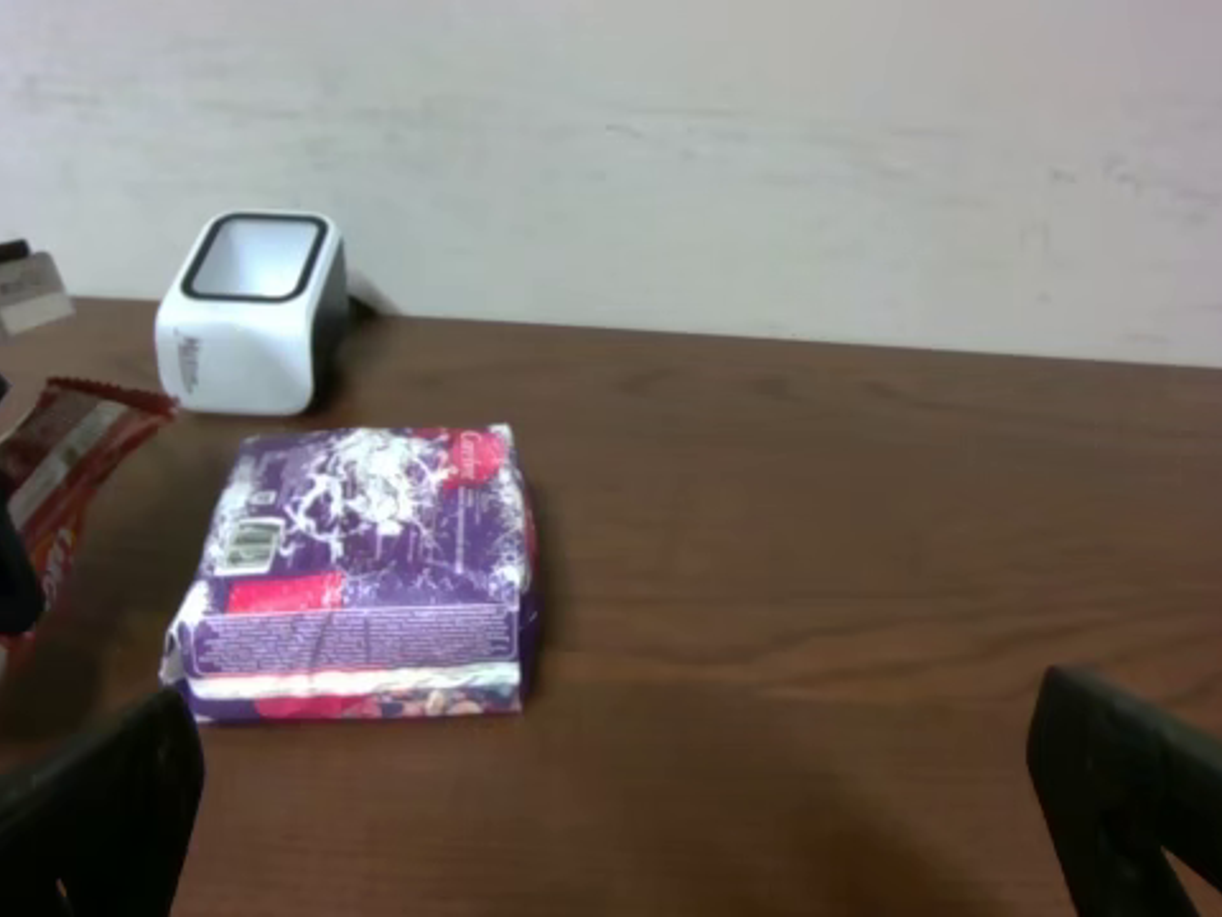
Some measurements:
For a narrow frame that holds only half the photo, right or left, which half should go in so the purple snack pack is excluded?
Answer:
right
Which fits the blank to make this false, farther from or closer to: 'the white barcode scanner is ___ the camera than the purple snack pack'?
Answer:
closer to
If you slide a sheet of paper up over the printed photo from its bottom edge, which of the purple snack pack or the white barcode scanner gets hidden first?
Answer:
the purple snack pack
